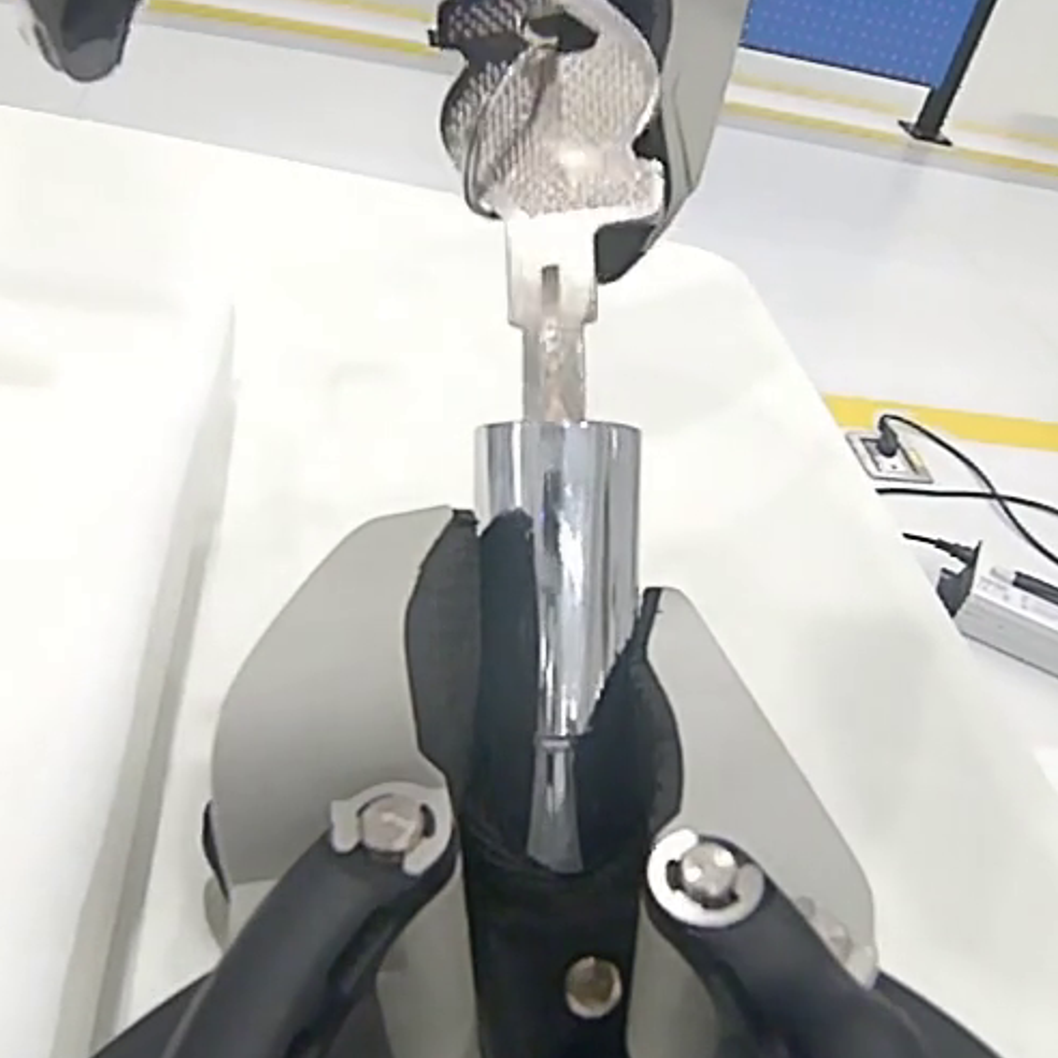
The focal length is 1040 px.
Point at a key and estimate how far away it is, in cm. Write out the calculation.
Position in the image: (549, 127)
Edge pixels: (443, 108), (656, 100)
Span in pixels = √((656 - 443)² + (108 - 100)²) = 213 px
Physical span ≈ 2.4 cm
Depth = focal length × physical span / span in pixels = 1040 × 2.4 / 213 = 11.7 cm
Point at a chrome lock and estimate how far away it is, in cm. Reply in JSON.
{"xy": [558, 515], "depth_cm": 10.9}
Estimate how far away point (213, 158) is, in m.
0.544
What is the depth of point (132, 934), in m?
0.229
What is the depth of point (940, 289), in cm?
229.3
